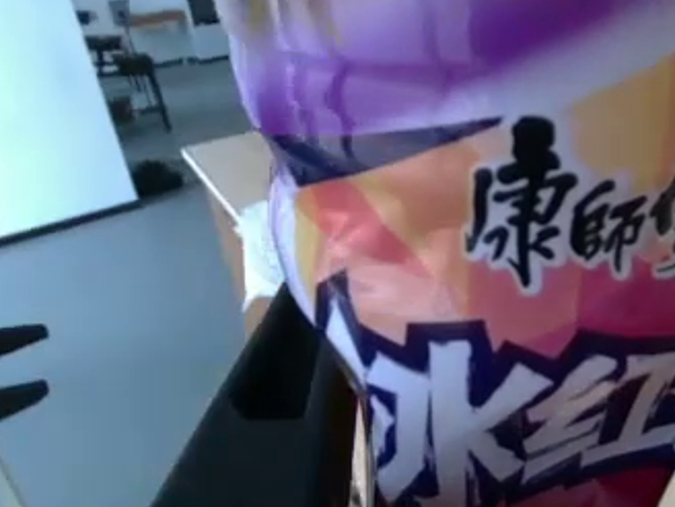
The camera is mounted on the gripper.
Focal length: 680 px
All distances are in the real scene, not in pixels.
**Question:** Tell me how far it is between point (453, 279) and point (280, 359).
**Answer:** about 38mm

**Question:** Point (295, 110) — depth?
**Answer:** about 62mm

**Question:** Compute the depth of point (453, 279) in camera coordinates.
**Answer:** about 63mm

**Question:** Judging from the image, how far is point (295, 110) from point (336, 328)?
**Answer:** about 25mm

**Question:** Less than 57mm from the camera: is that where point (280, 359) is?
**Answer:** no

